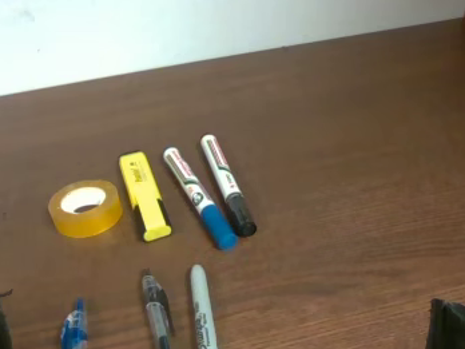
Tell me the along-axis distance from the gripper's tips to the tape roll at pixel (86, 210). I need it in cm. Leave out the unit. 24.1
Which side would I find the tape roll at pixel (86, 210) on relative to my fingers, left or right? left
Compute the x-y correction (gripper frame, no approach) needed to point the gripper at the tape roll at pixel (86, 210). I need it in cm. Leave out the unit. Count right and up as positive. [-11.6, -11.5]
